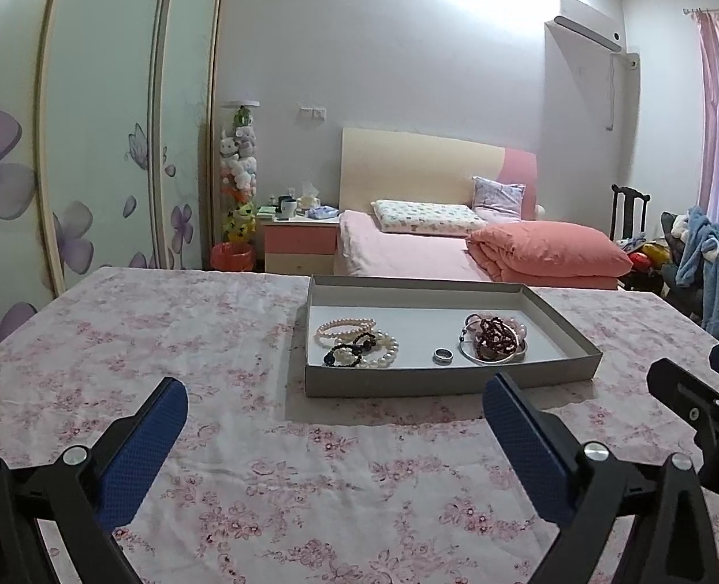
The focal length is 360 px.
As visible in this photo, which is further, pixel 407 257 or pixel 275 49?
pixel 275 49

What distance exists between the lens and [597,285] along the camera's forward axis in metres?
1.366

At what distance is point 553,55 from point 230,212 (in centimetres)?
279.4

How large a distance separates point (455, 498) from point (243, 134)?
218.7 centimetres

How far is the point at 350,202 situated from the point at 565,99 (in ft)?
6.611

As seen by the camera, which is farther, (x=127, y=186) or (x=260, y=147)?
(x=260, y=147)

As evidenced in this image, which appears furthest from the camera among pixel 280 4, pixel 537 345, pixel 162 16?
pixel 280 4

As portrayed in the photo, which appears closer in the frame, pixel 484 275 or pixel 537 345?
pixel 537 345

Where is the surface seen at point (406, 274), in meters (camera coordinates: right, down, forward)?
(0.193, -0.071, 1.460)

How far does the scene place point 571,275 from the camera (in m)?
1.332

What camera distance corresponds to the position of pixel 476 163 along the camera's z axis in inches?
91.16

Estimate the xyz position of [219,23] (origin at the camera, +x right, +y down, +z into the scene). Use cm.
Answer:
(-91.4, -180.8, 175.9)

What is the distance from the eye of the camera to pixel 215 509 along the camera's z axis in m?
0.185

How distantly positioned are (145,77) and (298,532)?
65.32 inches

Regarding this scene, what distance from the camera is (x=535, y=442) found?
0.077 meters

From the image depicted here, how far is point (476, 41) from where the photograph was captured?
2.017 meters

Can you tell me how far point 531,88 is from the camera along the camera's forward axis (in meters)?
2.190

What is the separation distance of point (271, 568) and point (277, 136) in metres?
2.375

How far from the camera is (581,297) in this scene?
0.581 meters

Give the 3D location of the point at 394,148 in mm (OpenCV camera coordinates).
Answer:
(243, -945, 2228)

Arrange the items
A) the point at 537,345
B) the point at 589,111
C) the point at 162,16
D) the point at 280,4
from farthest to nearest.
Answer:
the point at 589,111 > the point at 280,4 > the point at 162,16 > the point at 537,345

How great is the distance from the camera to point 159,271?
529mm

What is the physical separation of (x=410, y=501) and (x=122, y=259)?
138.3cm
